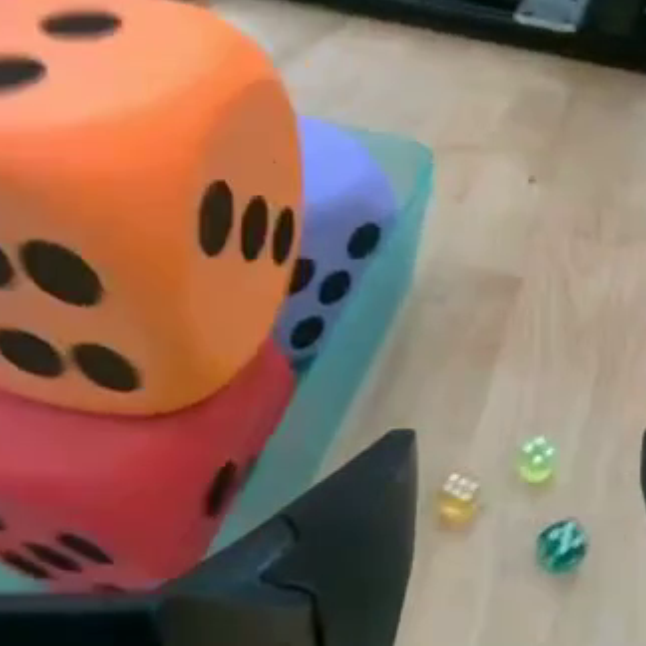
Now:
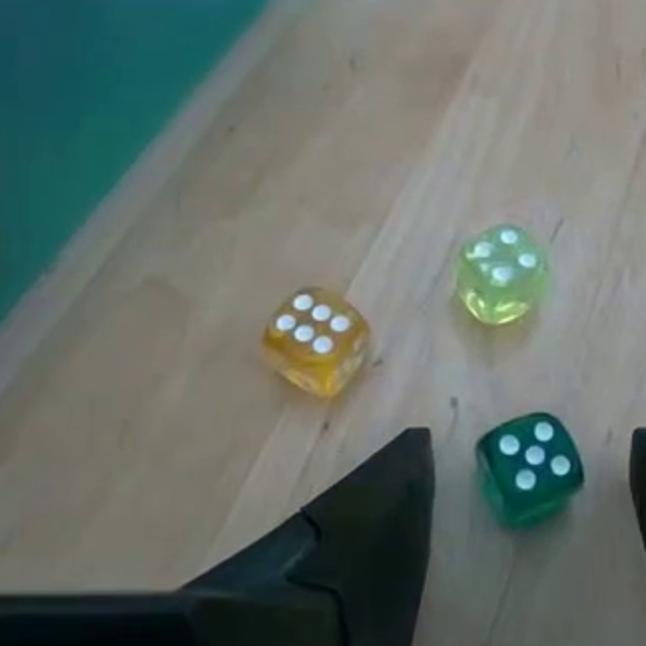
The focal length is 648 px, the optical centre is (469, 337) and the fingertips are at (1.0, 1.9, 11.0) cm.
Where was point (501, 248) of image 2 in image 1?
[537, 447]
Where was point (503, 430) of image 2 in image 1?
[551, 528]
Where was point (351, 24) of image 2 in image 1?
[436, 329]
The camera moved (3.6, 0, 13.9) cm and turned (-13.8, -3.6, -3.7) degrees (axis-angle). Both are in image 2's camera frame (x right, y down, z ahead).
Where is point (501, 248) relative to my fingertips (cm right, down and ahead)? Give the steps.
Match in image 1: (537, 447)
Lens distortion: small
Corrected for the turn = (537, 447) rotated by (13.8, 3.6, 3.7) degrees = (575, 296)
Disparity in x = 575 - 501 = 74 px
Pixels from centre = 575 - 469 = 106 px
Depth = (focal length * move right - pixels from centre * move ahead) / disparity = (648 * 3.6 - 106 * 13.9) / 74 = (2332.8 - 1473.4) / 74 = 859.4 / 74 = 11.6 cm
Right of the camera = (x - centre x) * depth / focal length = (501 - 469) * 11.6 / 648 = 0.6 cm
Down from the camera = (y - centre y) * depth / focal length = (248 - 337) * 11.6 / 648 = -1.6 cm
From the fingertips = (right, down, depth) - fingertips = (0.6, -1.6, 11.6) - (1.0, 1.9, 11.0) = (-0.4, -3.5, 0.6) cm
Would the fingertips close on that exact spot? no
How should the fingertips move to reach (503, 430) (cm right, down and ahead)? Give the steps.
Match in image 1: (551, 528)
Lens distortion: small
Corrected for the turn = (551, 528) rotated by (13.8, 3.6, 3.7) degrees = (581, 374)
Disparity in x = 581 - 503 = 78 px
Pixels from centre = 581 - 469 = 112 px
Depth = (focal length * move right - pixels from centre * move ahead) / disparity = (648 * 3.6 - 112 * 13.9) / 78 = (2332.8 - 1556.8) / 78 = 776 / 78 = 9.9 cm
Right of the camera = (x - centre x) * depth / focal length = (503 - 469) * 9.9 / 648 = 0.5 cm
Down from the camera = (y - centre y) * depth / focal length = (430 - 337) * 9.9 / 648 = 1.4 cm
From the fingertips = (right, down, depth) - fingertips = (0.5, 1.4, 9.9) - (1.0, 1.9, 11.0) = (-0.5, -0.5, -1.1) cm
Would the fingertips close on that exact spot? yes
